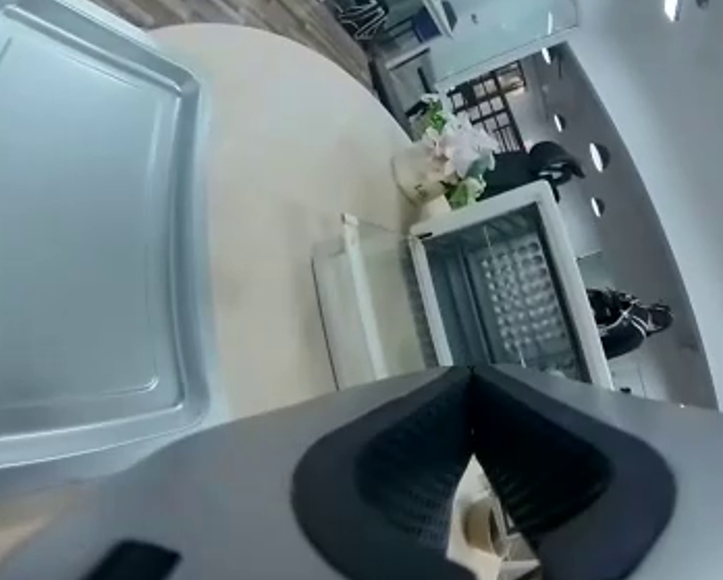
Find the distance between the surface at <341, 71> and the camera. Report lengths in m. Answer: about 0.469 m
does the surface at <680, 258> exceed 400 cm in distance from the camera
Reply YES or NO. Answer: NO
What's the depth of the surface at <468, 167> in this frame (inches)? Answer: about 20.0 in
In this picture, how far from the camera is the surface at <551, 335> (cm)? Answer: about 42.1 cm
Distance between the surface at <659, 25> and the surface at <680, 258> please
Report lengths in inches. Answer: about 118.4 in
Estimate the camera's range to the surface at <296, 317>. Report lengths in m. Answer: about 0.367 m
